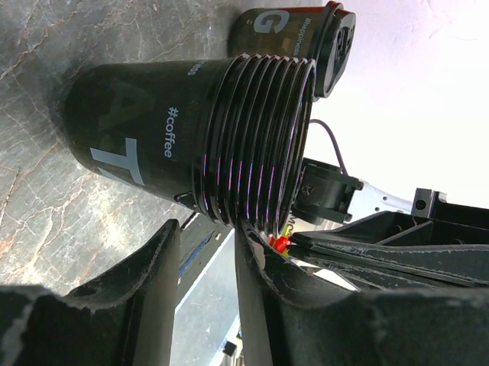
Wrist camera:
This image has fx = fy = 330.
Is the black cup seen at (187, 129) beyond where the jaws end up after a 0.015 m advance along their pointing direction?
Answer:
yes
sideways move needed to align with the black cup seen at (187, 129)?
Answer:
0.007 m left
